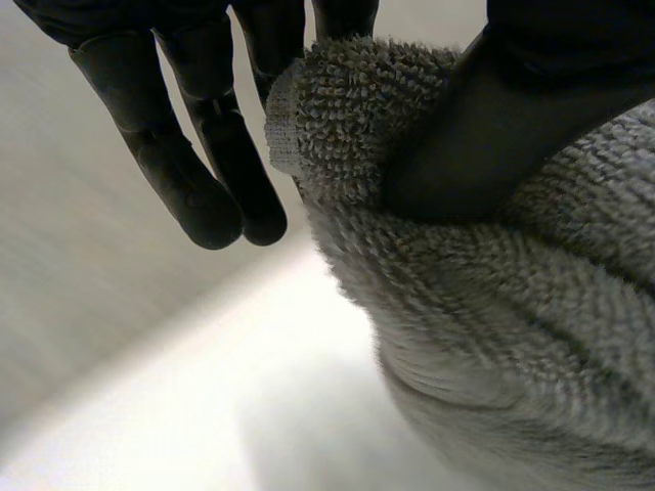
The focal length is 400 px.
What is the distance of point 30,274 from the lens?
1.640 ft

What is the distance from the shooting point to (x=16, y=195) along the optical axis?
478 mm

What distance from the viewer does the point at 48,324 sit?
0.518m

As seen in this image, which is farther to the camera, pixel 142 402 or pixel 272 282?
pixel 272 282

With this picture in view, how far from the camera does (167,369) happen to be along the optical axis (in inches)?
20.03

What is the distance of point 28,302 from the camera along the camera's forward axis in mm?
504

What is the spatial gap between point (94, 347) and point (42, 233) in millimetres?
166

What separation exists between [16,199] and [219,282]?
26.8cm

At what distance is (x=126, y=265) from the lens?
1.784 feet

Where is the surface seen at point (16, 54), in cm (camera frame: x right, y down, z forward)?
(-35.4, -22.1, 45.3)

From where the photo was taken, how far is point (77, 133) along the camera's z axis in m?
0.491

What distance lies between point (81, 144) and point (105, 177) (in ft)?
0.153

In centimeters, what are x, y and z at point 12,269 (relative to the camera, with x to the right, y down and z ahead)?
(-39.0, 2.6, 49.1)

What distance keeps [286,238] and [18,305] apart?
0.360 meters

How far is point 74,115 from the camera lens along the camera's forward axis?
486mm

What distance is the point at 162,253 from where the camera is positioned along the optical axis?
55.9cm

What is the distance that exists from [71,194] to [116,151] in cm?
7.7

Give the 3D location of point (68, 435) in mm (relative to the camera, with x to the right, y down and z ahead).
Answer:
(-314, 225, 479)

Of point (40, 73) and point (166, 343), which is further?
point (166, 343)

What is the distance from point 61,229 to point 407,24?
0.593 meters
